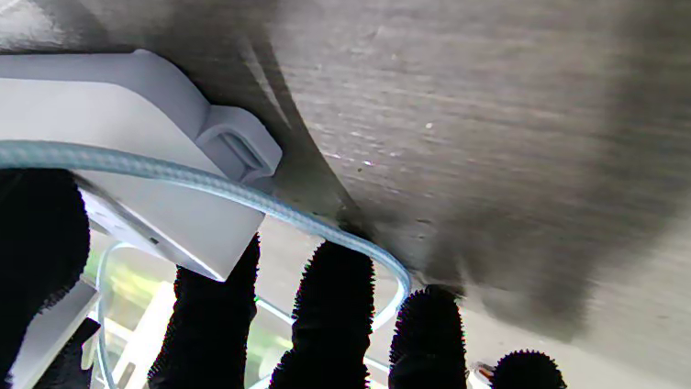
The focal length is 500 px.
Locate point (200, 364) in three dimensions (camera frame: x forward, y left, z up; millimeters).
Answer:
(116, 35, -41)

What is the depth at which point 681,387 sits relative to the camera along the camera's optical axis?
0.411 feet

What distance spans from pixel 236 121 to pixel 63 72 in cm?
3.9

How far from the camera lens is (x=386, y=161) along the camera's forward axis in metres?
0.090

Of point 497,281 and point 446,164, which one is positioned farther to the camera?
point 497,281

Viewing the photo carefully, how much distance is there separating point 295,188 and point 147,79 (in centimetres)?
4.5

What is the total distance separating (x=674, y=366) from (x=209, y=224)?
105 mm

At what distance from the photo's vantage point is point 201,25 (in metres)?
0.078

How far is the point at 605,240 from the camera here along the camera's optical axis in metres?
0.083

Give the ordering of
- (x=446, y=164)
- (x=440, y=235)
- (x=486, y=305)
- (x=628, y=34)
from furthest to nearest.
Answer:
1. (x=486, y=305)
2. (x=440, y=235)
3. (x=446, y=164)
4. (x=628, y=34)

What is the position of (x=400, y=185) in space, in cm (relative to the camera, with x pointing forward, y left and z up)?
(9.7, -1.0, 0.1)

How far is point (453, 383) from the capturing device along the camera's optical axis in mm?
117

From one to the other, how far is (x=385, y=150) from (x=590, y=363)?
0.311ft

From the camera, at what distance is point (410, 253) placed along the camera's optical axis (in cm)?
12.7

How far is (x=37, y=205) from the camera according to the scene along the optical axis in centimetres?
6.9

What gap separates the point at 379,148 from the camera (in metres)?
0.087

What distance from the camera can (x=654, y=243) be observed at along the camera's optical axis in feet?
0.255

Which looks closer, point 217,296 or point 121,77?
point 121,77

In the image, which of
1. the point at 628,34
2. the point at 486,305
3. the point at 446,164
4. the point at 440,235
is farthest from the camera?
the point at 486,305

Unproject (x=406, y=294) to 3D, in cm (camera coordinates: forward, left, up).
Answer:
(14.4, -1.7, -2.9)

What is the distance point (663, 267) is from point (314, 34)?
0.063 metres

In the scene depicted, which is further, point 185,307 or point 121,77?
point 185,307

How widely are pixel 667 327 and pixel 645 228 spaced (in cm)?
3.6
